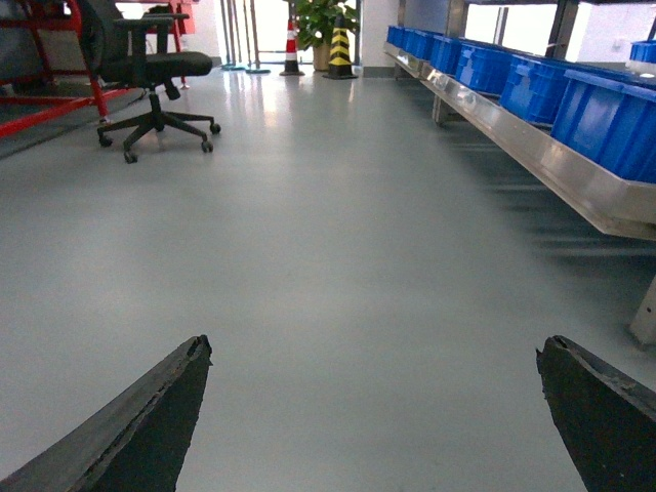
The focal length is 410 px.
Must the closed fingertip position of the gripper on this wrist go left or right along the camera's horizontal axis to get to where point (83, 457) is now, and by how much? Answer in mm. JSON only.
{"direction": "left", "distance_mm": 49}

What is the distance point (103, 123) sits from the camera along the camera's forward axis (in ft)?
8.601

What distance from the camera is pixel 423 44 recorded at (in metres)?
2.520

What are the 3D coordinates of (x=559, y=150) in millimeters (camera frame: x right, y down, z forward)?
(541, -255, 987)

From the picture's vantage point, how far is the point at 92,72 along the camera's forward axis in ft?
6.342

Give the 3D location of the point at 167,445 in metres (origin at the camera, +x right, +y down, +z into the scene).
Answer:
(-0.034, 0.039, 0.083)

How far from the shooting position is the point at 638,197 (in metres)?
0.779

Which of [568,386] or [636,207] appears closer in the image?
[568,386]

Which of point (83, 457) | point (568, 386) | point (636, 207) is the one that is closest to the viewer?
point (83, 457)

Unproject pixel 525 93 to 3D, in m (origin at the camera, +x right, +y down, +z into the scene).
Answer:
(0.594, -0.507, 1.276)

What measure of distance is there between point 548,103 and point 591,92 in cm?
24.8

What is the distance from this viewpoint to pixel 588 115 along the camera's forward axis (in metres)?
0.938

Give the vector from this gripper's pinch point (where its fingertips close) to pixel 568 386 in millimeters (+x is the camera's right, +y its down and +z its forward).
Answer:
(41, 5, -14)

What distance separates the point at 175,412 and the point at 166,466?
0.010 metres

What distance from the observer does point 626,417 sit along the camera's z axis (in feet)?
0.236

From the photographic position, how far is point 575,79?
98.8 centimetres

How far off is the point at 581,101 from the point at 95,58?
198.5cm

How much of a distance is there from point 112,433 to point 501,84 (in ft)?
5.838

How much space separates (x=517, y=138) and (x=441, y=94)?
0.878 meters

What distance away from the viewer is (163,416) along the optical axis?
0.264 ft

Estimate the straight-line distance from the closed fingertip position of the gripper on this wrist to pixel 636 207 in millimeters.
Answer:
907

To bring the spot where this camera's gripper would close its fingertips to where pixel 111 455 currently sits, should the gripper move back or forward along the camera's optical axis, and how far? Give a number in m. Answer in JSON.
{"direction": "back", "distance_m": 0.034}

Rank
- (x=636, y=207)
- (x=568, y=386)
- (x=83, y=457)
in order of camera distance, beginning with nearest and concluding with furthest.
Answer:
(x=83, y=457) → (x=568, y=386) → (x=636, y=207)

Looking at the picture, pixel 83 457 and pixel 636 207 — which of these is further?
pixel 636 207

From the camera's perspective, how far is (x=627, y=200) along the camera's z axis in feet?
2.565

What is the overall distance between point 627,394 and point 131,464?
9.0 cm
